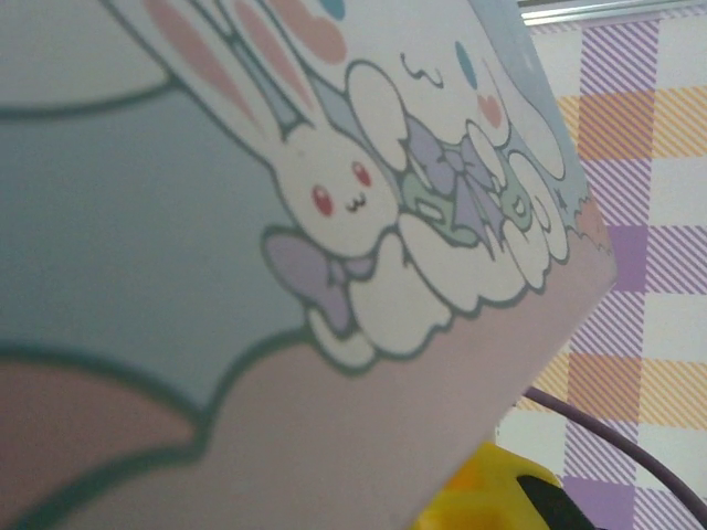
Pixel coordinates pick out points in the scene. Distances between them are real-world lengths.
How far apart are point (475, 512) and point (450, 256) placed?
39 millimetres

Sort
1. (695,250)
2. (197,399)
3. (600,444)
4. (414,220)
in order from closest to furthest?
(197,399)
(414,220)
(695,250)
(600,444)

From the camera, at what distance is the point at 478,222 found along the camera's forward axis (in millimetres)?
84

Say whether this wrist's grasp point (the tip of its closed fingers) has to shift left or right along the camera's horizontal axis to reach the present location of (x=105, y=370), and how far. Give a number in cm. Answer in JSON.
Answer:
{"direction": "left", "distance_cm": 2.3}

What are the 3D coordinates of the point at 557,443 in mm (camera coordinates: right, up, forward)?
(298, -251, 610)

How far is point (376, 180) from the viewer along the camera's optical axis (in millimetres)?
68

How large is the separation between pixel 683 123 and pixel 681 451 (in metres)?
0.430

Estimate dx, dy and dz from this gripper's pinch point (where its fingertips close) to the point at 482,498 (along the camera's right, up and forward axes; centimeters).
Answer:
(1.7, 0.4, -3.5)

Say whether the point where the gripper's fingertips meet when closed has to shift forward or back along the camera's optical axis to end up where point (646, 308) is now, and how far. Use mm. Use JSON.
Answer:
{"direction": "forward", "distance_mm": 480}

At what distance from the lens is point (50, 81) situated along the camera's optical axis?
0.042 metres

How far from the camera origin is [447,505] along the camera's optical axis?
5.7cm

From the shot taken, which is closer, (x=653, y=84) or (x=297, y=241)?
(x=297, y=241)

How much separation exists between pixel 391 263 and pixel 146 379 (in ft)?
0.121

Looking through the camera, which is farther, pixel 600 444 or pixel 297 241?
pixel 600 444

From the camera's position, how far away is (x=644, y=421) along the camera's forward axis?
577 mm

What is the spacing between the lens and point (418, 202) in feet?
0.240

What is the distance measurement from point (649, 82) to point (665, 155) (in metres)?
0.099

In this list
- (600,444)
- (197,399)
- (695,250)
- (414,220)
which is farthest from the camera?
(600,444)

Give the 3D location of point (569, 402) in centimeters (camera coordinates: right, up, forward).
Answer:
(31.2, -19.1, 60.4)

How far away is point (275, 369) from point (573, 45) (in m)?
0.705

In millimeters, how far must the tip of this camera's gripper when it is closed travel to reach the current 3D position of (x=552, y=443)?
634

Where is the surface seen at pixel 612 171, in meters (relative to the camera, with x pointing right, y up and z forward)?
(0.359, 0.128, 0.582)

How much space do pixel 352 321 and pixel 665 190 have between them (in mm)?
665

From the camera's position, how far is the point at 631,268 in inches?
22.73

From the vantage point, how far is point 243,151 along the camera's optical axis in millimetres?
54

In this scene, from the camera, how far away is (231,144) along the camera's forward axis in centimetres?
5.3

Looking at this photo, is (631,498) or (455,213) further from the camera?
(631,498)
